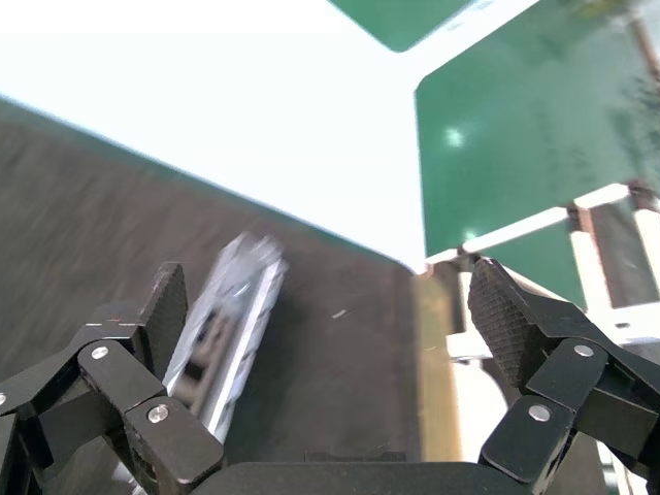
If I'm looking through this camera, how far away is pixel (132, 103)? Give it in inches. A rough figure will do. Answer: 11 inches
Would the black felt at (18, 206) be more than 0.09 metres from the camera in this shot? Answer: yes
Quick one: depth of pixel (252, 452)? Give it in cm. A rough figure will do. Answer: 24 centimetres
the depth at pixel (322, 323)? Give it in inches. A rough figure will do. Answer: 12 inches
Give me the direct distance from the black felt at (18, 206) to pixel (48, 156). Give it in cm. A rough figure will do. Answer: 3 centimetres
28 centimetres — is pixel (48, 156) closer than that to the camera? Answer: yes
